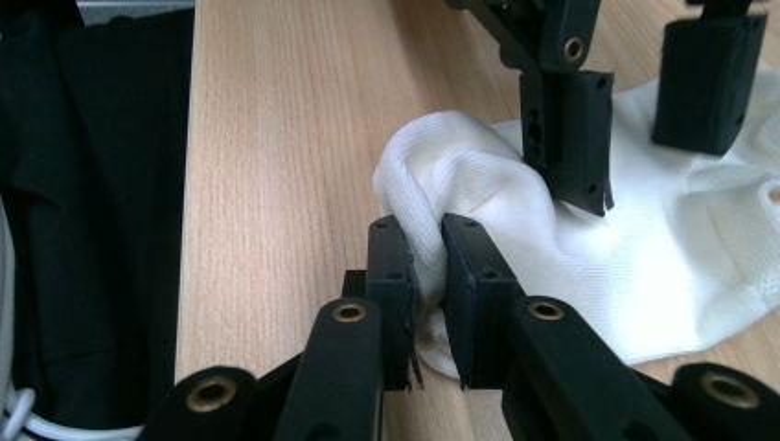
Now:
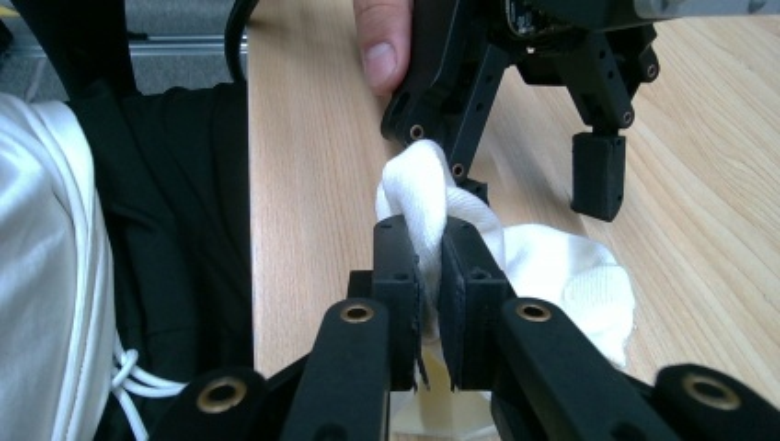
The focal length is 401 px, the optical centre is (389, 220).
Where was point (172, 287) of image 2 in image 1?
[96, 288]
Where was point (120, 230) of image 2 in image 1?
[24, 208]
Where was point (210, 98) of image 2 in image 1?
[163, 33]
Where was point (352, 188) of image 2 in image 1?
[342, 144]
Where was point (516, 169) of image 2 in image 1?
hidden
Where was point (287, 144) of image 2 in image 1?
[247, 80]
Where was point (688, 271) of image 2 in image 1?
out of view
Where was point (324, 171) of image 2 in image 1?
[301, 120]
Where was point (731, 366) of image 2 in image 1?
out of view
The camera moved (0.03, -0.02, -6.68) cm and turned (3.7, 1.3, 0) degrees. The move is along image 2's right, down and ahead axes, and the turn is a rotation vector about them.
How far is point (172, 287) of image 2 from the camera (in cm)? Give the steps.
Same point in image 1: (96, 288)
Lens distortion: small
With the camera's turn undone = (96, 288) rotated by (-3.7, -1.3, 0) degrees = (78, 316)
Parallax in x = 78 − 172 = -94 px
Pixels from centre = 78 − 389 = -311 px
Depth = (focal length × move right − pixels from centre × move ahead) ÷ parallax = (401 × 0.03 − (-311) × (-6.68)) ÷ (-94) = (12.03 − 2077.48) ÷ (-94) = -2065.45 ÷ (-94) = 22.0 cm
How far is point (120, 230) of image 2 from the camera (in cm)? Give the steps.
Same point in image 1: (24, 208)
Lens distortion: small
With the camera's turn undone = (24, 208) rotated by (-3.7, -1.3, 0) degrees = (7, 234)
Parallax in x = 7 − 120 = -113 px
Pixels from centre = 7 − 389 = -382 px
Depth = (focal length × move right − pixels from centre × move ahead) ÷ parallax = (401 × 0.03 − (-382) × (-6.68)) ÷ (-113) = (12.03 − 2551.76) ÷ (-113) = -2539.73 ÷ (-113) = 22.5 cm
